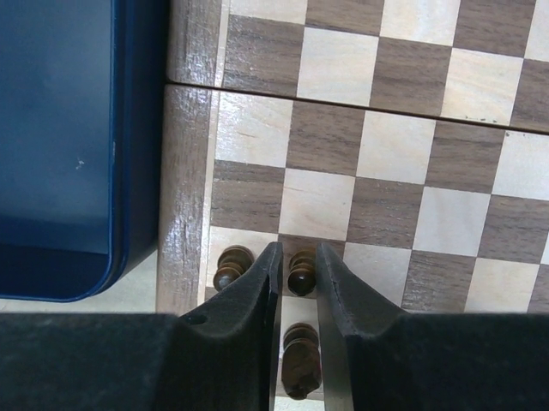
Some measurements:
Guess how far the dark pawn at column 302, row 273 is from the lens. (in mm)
151
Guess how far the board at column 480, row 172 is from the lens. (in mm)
156
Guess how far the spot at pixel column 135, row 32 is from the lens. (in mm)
131
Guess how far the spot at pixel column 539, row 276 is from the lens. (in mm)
163
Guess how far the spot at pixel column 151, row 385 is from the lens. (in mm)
31
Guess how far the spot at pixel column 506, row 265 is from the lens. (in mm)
163
